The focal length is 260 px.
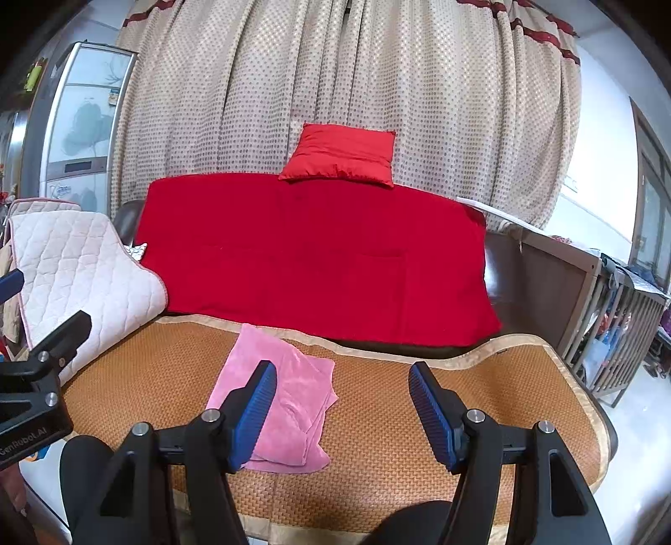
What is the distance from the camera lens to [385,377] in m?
0.62

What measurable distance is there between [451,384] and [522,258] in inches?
28.01

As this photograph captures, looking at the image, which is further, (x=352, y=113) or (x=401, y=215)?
(x=352, y=113)

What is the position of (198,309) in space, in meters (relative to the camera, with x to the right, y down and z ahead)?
(-0.459, 0.049, 0.751)

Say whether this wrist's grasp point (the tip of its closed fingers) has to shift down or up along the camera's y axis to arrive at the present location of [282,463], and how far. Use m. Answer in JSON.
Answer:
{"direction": "down", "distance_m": 0.203}

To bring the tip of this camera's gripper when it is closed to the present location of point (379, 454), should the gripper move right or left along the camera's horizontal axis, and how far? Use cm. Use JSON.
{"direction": "right", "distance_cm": 7.1}

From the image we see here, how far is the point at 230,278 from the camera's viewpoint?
79.1 cm

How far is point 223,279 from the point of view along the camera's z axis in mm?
788

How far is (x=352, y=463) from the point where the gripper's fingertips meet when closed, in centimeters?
35.8

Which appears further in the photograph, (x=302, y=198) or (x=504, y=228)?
(x=504, y=228)

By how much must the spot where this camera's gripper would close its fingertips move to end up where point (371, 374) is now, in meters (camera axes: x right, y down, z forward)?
(0.079, 0.165, 0.493)

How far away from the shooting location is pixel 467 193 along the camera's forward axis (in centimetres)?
103.6

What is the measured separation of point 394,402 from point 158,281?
0.80 m

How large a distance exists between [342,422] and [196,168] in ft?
4.08

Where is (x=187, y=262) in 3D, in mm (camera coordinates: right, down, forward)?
(-535, -112, 793)

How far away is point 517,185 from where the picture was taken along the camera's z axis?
1.05 metres

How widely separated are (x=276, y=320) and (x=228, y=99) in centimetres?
104.7

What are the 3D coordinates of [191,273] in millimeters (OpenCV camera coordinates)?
(-508, -70, 781)

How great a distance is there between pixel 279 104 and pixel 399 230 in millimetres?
779

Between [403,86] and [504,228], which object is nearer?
[403,86]

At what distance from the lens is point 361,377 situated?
60.9 centimetres

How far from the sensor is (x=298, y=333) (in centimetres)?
74.9

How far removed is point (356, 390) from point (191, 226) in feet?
2.63

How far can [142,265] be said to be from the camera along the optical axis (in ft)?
2.55

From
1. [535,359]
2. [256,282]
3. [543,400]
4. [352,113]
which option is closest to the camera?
[543,400]

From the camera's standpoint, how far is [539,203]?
1.05 meters

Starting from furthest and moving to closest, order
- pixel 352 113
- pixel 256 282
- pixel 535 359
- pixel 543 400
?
pixel 352 113 > pixel 256 282 > pixel 535 359 > pixel 543 400
